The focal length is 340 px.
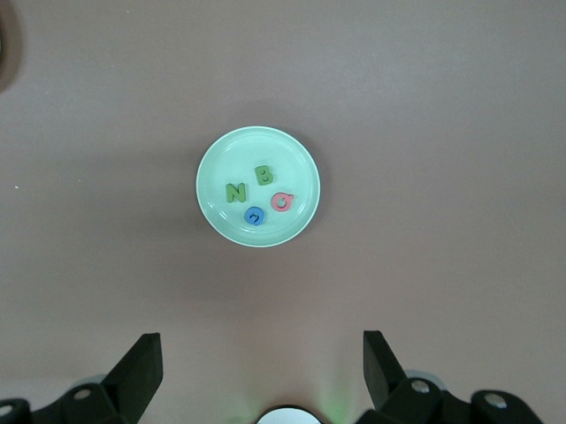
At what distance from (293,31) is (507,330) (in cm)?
64.7

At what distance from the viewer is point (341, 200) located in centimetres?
57.3

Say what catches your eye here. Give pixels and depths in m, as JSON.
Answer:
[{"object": "green plate", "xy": [212, 169], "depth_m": 0.556}]

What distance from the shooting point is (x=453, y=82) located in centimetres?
51.3

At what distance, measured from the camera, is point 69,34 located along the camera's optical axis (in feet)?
1.69

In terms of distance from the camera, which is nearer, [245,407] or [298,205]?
[298,205]

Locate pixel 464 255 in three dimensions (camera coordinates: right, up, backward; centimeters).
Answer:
(31.4, -7.4, -59.4)

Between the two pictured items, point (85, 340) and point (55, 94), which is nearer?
point (55, 94)

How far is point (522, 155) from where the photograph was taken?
54.0 centimetres

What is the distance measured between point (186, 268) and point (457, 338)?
1.724 ft

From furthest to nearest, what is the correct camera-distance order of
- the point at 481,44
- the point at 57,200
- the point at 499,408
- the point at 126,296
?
the point at 126,296 → the point at 57,200 → the point at 481,44 → the point at 499,408

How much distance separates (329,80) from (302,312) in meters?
0.41

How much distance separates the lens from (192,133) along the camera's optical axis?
551 millimetres

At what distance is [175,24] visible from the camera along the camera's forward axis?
505 mm

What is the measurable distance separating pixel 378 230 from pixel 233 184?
0.846ft

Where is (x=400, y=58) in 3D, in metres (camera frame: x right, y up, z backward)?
(0.172, 0.231, -0.507)

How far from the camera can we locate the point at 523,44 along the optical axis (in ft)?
1.62

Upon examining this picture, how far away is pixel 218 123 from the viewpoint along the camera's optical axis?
54.4 cm
